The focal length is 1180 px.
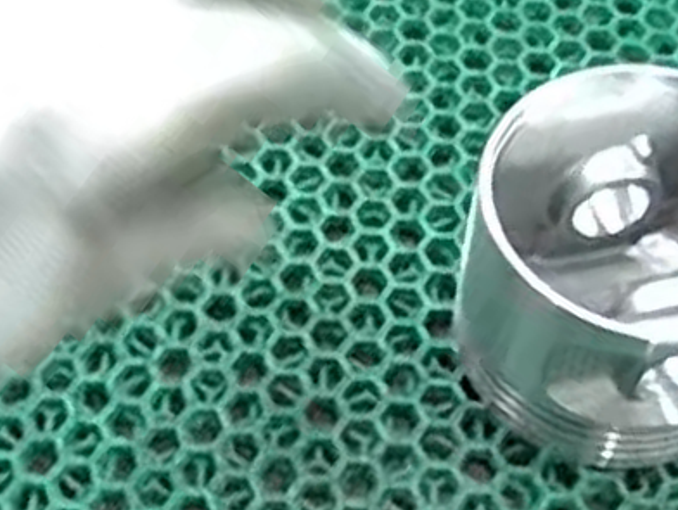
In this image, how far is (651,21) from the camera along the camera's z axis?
1.303 feet

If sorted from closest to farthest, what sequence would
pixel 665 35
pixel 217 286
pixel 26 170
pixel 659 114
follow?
1. pixel 26 170
2. pixel 659 114
3. pixel 217 286
4. pixel 665 35

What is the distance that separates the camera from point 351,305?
33.1 cm

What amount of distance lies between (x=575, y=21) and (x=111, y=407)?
0.661 feet

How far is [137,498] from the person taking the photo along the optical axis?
0.30 metres

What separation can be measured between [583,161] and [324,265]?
0.266 feet

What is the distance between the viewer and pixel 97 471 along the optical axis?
0.991 ft

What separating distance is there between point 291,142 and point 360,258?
0.05 m

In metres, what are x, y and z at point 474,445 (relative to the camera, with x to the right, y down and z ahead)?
(0.035, 0.049, 0.309)

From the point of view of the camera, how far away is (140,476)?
0.989 ft

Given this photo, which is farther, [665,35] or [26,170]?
[665,35]

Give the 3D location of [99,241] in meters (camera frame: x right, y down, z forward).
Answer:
(-0.042, -0.002, 0.206)

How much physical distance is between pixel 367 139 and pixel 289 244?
0.152 feet

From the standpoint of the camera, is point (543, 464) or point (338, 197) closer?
point (543, 464)

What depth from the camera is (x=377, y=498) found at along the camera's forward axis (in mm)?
301

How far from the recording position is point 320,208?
1.143ft

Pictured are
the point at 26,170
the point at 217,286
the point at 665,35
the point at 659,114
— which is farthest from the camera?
the point at 665,35

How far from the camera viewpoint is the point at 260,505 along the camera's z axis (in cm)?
29.8

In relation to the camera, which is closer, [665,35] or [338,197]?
[338,197]

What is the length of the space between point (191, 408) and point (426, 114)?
122 mm

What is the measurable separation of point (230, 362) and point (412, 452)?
5.4 cm

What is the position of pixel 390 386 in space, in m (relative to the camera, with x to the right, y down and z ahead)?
(0.014, 0.035, 0.317)

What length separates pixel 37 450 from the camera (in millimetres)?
304
